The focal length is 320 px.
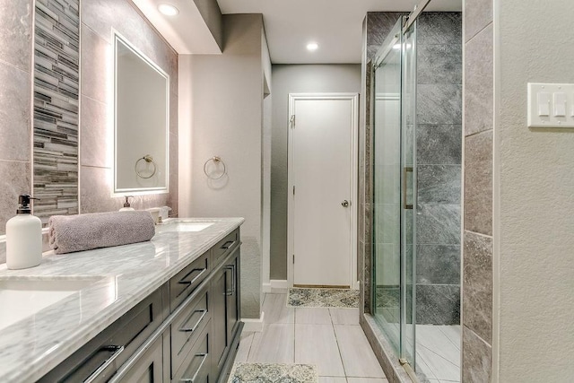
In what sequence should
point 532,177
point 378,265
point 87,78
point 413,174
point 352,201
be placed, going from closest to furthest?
1. point 532,177
2. point 87,78
3. point 413,174
4. point 378,265
5. point 352,201

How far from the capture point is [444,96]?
2.43 m

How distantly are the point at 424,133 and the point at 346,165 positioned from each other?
1.16 meters

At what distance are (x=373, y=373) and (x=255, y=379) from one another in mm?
728

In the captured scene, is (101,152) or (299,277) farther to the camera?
(299,277)

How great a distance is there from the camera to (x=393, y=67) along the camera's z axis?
208 centimetres

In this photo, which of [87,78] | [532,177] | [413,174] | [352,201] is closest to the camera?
[532,177]

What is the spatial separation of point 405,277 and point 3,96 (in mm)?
1993

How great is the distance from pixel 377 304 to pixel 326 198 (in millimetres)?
1390

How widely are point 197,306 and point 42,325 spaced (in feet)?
2.62

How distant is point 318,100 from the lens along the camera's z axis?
3.52 m

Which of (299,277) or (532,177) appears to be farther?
(299,277)

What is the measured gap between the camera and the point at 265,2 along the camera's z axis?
7.76 ft

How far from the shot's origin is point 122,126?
5.67 feet

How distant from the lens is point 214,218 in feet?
7.47

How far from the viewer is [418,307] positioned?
2.44 m

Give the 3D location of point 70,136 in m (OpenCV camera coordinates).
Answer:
(-0.91, -0.23, 1.34)

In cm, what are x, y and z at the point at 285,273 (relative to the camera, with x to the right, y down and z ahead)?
(-1, 91, 355)

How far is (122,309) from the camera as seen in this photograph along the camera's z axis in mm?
666

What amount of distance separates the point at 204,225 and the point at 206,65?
51.5 inches

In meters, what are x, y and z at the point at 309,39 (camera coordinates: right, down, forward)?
(0.21, -1.39, 2.92)

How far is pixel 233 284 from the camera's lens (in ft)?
6.68

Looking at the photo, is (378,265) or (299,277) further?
(299,277)
